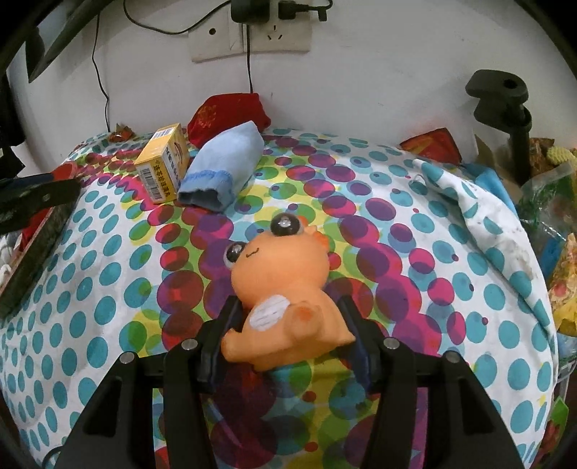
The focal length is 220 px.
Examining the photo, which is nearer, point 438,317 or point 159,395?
point 159,395

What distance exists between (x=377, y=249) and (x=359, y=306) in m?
0.048

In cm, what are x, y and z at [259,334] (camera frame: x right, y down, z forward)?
(-1.0, 3.3, 7.7)

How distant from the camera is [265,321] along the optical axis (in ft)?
0.263

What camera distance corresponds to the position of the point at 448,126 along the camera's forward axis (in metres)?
0.205

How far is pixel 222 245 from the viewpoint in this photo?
157 mm

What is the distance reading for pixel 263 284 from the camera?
91mm

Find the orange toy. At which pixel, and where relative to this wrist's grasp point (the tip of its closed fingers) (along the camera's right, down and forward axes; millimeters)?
(284,289), offset (-2, -18, -40)

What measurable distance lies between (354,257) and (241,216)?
0.093m

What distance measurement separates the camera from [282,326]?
0.247ft

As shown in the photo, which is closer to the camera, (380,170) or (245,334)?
(245,334)

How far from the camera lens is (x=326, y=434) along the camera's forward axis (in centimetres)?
8.0

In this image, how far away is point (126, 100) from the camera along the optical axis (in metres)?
0.278

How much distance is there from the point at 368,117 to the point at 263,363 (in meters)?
0.290

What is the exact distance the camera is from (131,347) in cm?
10.6

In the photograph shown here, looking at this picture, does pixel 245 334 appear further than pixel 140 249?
No

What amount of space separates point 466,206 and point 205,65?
360mm

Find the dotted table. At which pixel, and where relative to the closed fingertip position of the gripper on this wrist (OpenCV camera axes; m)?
(108, 289), offset (-0.143, -0.001, 0.002)

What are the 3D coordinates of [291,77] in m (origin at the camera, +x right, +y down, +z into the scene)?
(0.005, -0.212, 0.224)
